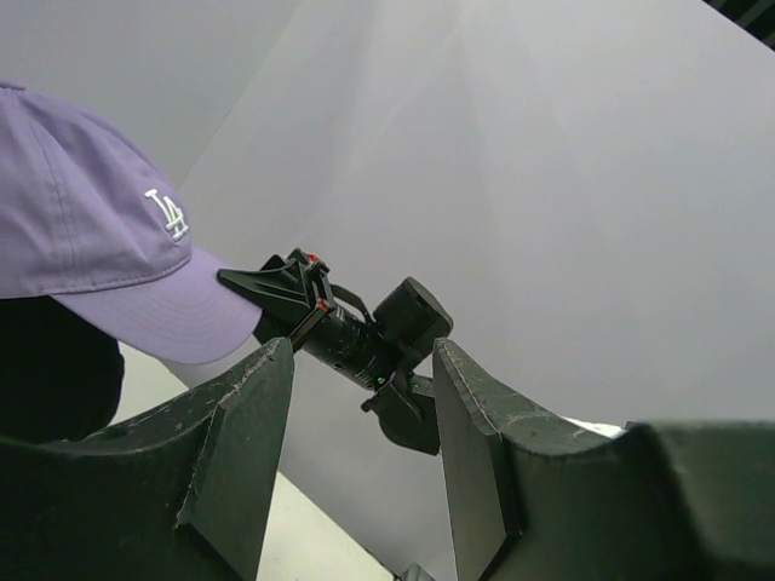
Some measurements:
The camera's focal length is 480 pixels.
The off-center distance of the brim from the gripper centerline is 13.2 cm to the left.
To grasp the lavender hat, the jaws have to slide left.
Measured from the camera, the brim is 32.9 cm away.
In the gripper's forward direction, the gap from the tips to the lavender hat measures 13.7 cm.
